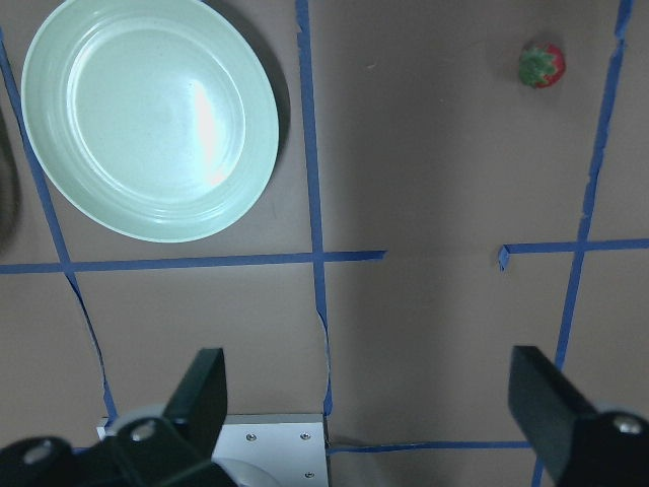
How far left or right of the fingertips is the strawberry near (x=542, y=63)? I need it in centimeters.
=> Right: 13.3 cm.
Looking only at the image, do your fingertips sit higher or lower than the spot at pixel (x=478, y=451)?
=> Higher.
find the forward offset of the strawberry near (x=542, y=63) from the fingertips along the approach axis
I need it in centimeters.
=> Around 21.2 cm.
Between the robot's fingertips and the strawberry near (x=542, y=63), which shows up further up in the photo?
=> The strawberry near (x=542, y=63).
